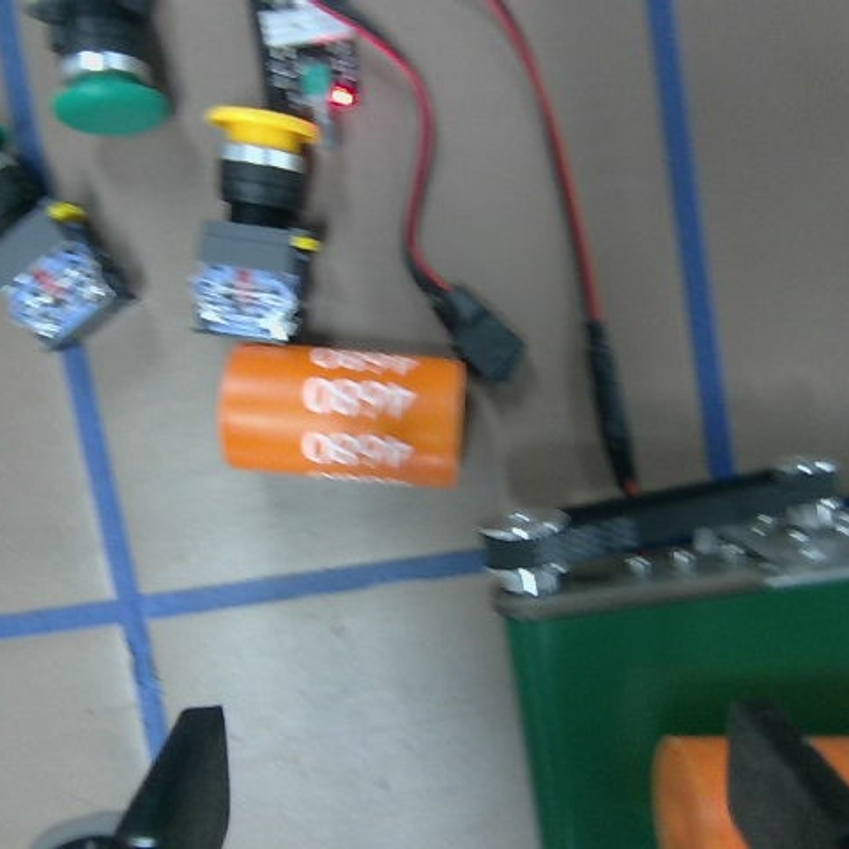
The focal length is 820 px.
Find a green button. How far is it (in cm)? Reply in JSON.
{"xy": [105, 105], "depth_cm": 27.7}
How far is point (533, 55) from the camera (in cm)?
30.1
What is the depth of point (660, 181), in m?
0.305
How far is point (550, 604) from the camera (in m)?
0.248
